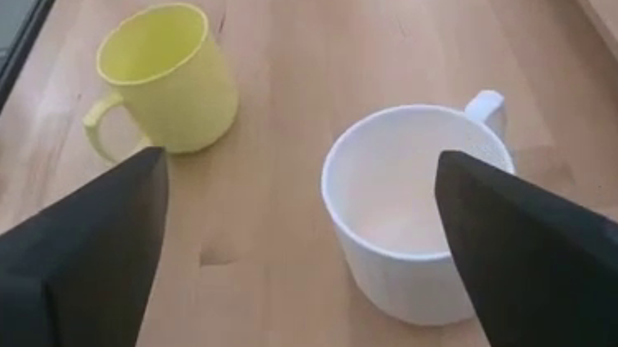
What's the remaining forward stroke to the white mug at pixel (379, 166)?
That'd be 159 millimetres.
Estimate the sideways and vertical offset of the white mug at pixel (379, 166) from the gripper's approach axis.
You'd move 58 millimetres right and 81 millimetres down.
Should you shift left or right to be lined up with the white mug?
I'd say right.
